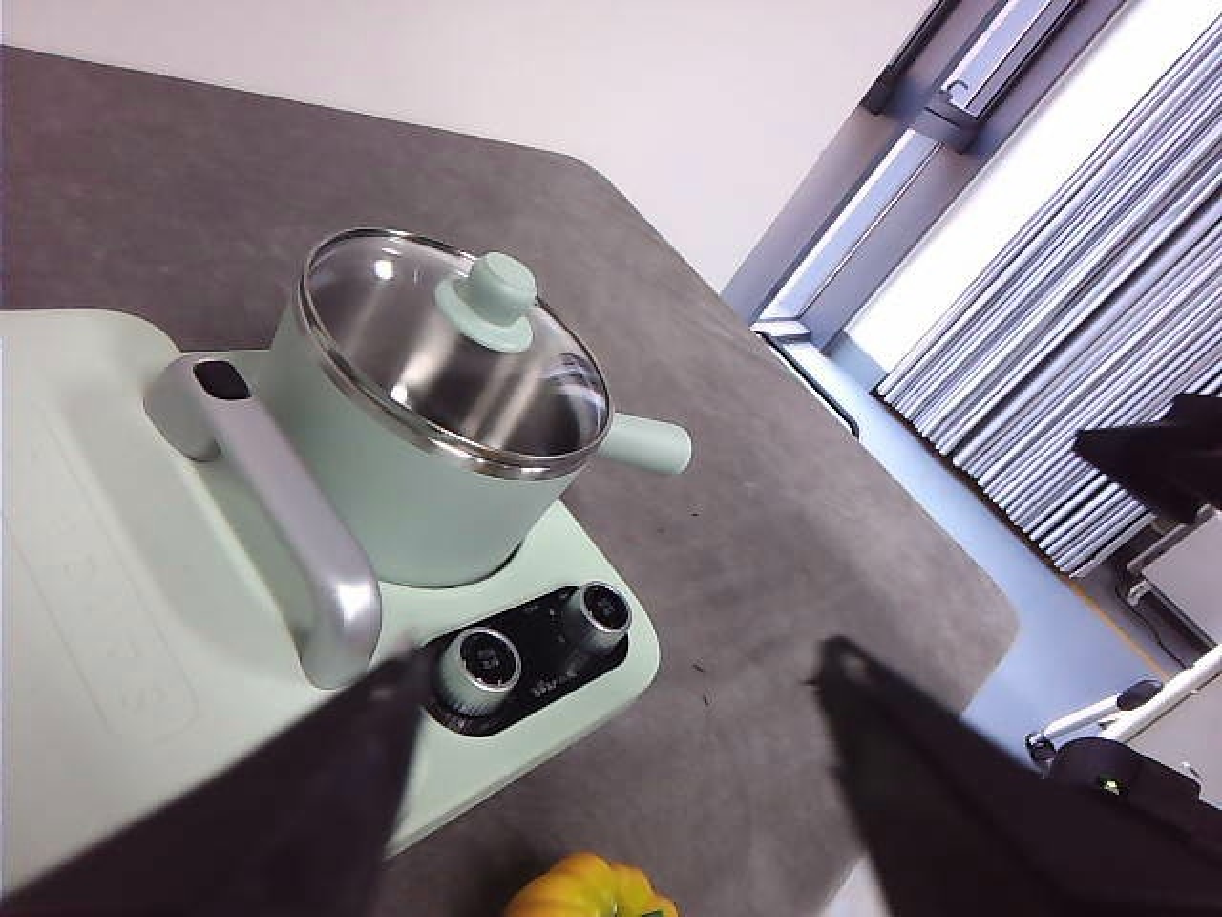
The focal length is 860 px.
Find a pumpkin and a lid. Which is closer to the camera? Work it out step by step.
Pumpkin: at (583, 887), depth ≈ 34.6 cm
Lid: at (443, 335), depth ≈ 38.6 cm
Depths: 34.6 < 38.6
Closer: pumpkin
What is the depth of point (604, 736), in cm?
48.1
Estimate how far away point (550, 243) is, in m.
0.903
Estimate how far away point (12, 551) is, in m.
0.282
